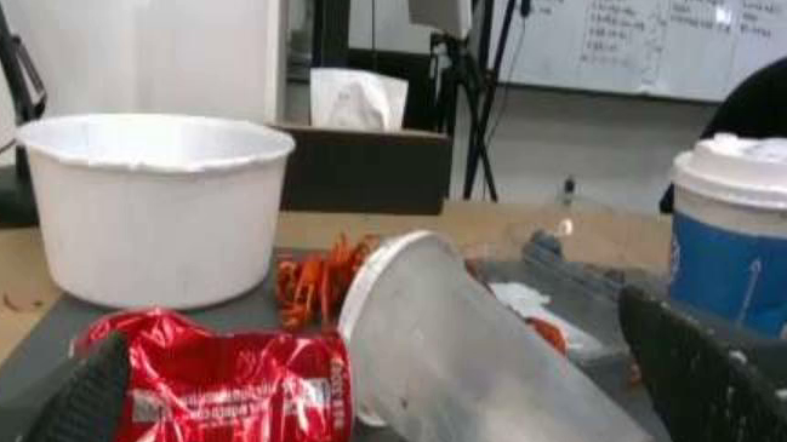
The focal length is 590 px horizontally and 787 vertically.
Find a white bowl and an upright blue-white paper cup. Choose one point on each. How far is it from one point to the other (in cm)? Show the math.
White bowl: pixel (159, 206), depth ≈ 40.9 cm
Upright blue-white paper cup: pixel (745, 229), depth ≈ 33.6 cm
Gap across the image ≈ 35.6 cm
Depth gap = 40.9 − 33.6 = 7.3 cm
Straight-line distance = √(gap across the image² + depth gap²) = √(35.6² + 7.3²) = 36.3 cm
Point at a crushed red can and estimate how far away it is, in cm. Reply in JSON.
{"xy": [224, 424], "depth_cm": 27.8}
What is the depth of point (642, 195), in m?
2.88
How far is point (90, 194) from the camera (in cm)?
40.6
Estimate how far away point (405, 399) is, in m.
0.28
